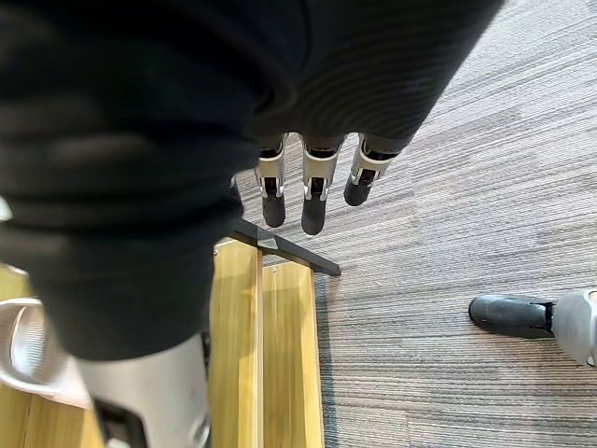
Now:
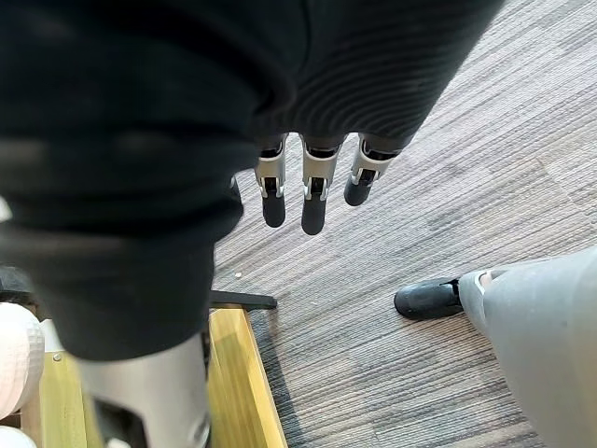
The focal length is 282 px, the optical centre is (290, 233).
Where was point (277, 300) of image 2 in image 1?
[342, 269]
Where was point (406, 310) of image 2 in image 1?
[480, 318]
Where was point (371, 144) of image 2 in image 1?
on the gripper
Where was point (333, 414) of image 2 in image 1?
[369, 390]
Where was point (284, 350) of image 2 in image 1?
[336, 317]
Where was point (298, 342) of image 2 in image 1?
[353, 314]
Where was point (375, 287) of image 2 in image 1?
[451, 286]
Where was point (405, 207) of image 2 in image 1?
[515, 210]
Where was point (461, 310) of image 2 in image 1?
[545, 336]
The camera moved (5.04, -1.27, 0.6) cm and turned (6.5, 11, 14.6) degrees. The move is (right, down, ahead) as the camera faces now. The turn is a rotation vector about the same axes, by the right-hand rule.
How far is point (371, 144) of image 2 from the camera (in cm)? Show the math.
In image 1: it moves with the camera, so can't triangulate
Depth by eye ~ 10.0 cm
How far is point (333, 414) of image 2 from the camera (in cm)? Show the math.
In image 1: (369, 390)
Lens distortion: small
Without the rotation = (369, 390) rotated by (-6.5, -11, -14.6) degrees = (358, 406)
Parallax in x = 358 - 333 = 25 px
Pixels from centre = 358 - 290 = 68 px
Depth = (focal length * move right - pixels from centre * move ahead) / parallax = (282 * 5.04 - 68 * 0.6) / 25 = (1421.28 - 40.8) / 25 = 1380.48 / 25 = 55.2 cm
